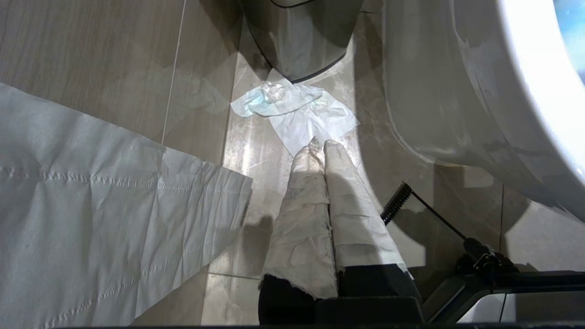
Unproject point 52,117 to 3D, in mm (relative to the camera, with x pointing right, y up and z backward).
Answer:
(-82, 17, -101)

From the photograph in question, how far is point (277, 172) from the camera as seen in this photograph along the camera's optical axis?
66.7 centimetres

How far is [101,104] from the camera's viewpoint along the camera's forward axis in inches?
11.32

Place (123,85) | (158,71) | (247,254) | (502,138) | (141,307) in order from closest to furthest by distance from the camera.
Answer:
(141,307), (502,138), (123,85), (158,71), (247,254)

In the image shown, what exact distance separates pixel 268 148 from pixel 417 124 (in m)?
0.32

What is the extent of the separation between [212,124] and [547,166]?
0.51 metres

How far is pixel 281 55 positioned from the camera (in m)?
0.57

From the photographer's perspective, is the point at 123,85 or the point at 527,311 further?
the point at 527,311

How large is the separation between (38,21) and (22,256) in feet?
0.68

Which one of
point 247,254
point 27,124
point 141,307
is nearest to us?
point 27,124

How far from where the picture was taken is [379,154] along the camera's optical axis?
0.67m

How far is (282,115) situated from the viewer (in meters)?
0.68

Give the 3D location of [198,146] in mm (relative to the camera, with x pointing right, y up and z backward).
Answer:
(-160, 37, -521)

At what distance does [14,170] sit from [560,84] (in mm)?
332

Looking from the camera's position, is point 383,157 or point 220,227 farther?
point 383,157

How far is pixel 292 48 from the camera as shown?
533 mm

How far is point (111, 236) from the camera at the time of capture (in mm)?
145

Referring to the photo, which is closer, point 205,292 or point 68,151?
point 68,151

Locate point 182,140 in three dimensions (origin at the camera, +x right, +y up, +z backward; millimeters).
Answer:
(-165, 41, -454)

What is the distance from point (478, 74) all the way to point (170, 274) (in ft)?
1.08

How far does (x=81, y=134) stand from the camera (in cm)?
11.6

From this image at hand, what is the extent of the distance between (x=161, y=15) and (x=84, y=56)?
0.13 meters

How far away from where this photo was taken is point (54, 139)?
104mm
